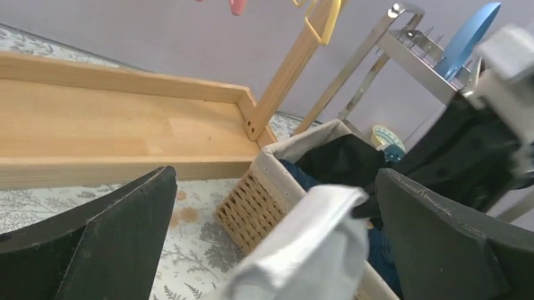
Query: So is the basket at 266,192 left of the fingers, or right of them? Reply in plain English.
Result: Aligning the TCP with the basket requires a shift to the left.
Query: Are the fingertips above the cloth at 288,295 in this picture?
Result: Yes.
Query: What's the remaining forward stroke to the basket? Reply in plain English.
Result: The fingertips would come level with the basket after a forward move of 19.2 centimeters.
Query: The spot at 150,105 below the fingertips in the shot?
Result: No.
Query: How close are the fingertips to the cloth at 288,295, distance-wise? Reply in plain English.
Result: Right now, the cloth at 288,295 is 18.1 centimeters from the gripper tips.
